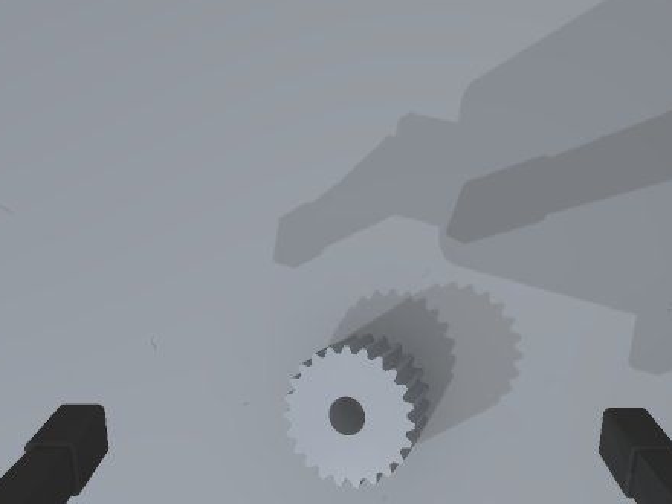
remaining stroke from the jaw tips to the gear = 2.8cm
end effector approach distance the surface at (x=66, y=316) = 7.9cm
forward gap from fingertips along the gripper's axis to the surface at (x=550, y=46) = 5.4cm
the surface at (x=550, y=46) alignment move from the gripper's centerline = 5.4cm right, 8.3cm up
